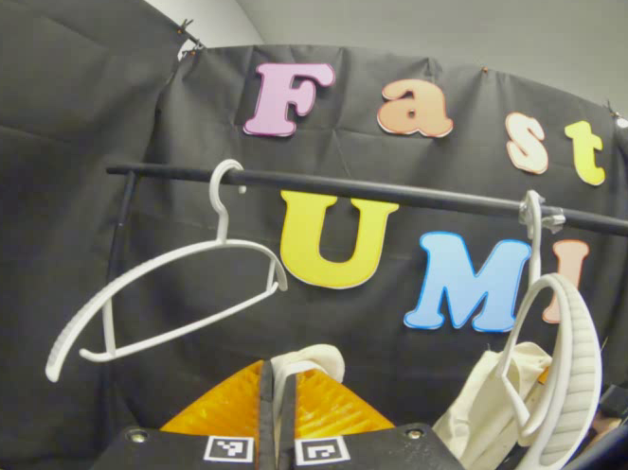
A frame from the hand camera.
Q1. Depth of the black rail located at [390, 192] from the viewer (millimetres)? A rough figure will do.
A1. 275 mm.

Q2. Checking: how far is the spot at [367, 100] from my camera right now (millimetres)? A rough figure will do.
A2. 951 mm.

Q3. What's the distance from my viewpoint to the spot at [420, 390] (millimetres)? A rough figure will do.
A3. 802 mm.

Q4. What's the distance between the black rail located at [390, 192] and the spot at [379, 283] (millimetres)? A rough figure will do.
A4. 627 mm.

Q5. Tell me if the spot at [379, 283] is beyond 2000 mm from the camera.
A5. No.

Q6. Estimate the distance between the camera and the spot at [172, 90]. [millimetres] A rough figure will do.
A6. 983 mm.

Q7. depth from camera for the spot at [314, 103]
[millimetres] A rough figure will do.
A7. 966 mm.

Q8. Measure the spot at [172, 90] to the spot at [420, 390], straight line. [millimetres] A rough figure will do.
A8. 1523 mm.

